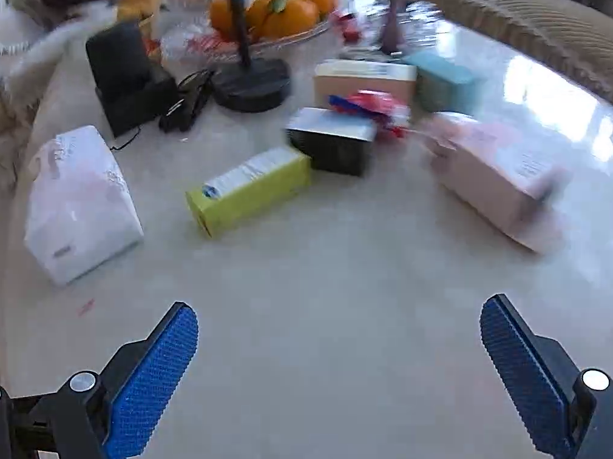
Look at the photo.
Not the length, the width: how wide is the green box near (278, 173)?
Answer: roughly 3.9cm
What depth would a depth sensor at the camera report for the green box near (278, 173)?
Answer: roughly 28.3cm
